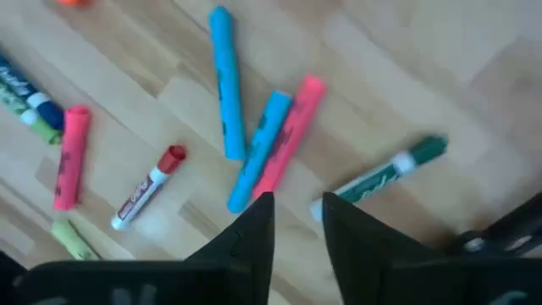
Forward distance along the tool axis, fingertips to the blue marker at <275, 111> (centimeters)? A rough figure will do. 12 centimeters.
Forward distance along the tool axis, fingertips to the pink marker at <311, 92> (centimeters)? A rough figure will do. 12 centimeters.
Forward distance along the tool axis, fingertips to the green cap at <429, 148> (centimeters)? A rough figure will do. 10 centimeters.
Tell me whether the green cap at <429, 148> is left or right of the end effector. Right.
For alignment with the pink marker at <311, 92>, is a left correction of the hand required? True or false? False.
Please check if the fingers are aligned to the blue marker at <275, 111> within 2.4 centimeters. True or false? True.
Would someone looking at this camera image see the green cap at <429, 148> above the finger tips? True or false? True.
